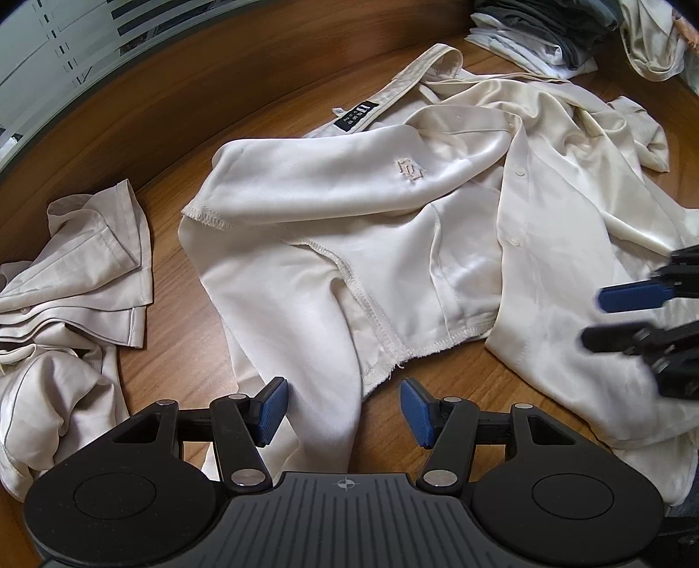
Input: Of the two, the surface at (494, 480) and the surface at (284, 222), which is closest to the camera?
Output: The surface at (494, 480)
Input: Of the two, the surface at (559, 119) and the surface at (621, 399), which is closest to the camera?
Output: The surface at (621, 399)
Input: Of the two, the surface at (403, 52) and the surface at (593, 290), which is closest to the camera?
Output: The surface at (593, 290)
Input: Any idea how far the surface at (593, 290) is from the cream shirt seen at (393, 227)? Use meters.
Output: About 0.168 metres
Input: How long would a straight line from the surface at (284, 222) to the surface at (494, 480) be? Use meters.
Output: About 0.190 metres
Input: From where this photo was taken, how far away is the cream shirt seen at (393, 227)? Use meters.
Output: About 0.216 metres
